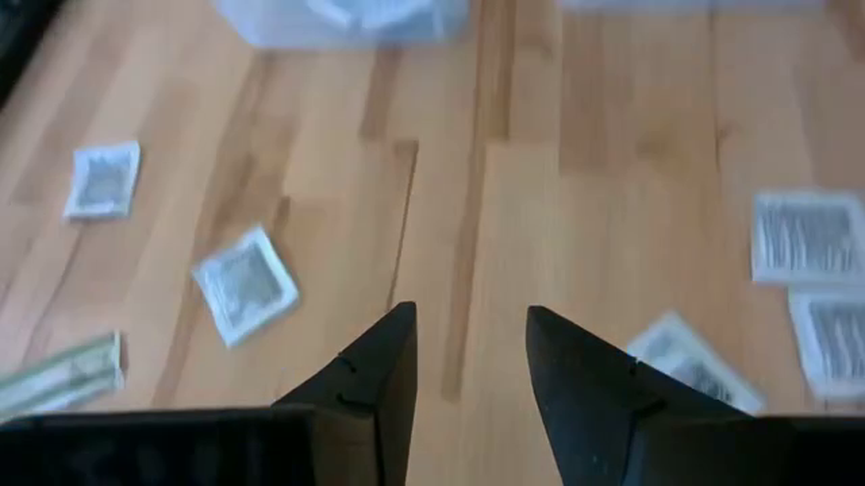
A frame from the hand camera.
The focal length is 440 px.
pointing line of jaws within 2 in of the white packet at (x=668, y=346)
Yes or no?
no
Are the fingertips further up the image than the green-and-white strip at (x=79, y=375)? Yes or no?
yes
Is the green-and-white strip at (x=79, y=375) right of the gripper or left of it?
left
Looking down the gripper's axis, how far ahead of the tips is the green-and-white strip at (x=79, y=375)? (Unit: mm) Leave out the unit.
120
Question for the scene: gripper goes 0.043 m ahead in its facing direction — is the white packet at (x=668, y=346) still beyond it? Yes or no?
yes
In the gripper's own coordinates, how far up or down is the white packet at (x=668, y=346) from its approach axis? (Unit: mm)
down: 64
